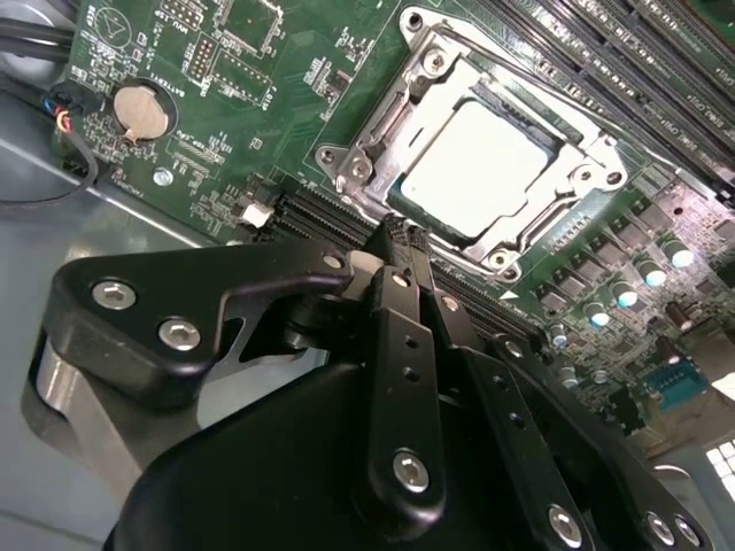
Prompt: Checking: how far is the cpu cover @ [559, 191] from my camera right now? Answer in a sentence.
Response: The cpu cover @ [559, 191] appears at a camera distance of 174 millimeters.

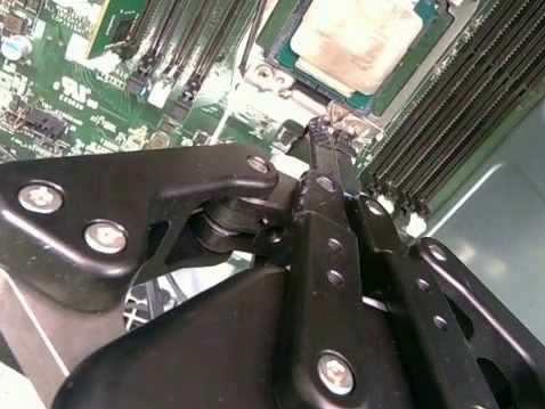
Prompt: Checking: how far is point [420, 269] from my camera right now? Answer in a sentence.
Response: Point [420, 269] appears at a camera distance of 101 millimeters.

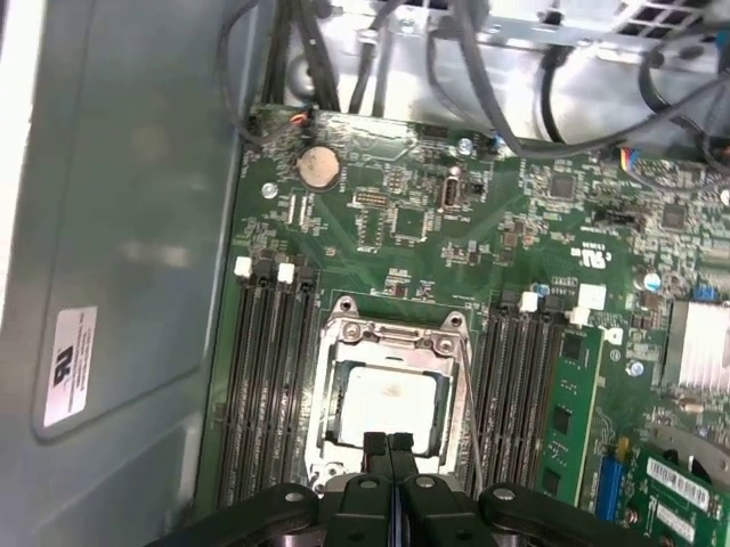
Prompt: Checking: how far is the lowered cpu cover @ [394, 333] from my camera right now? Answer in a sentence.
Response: The lowered cpu cover @ [394, 333] appears at a camera distance of 222 millimeters.

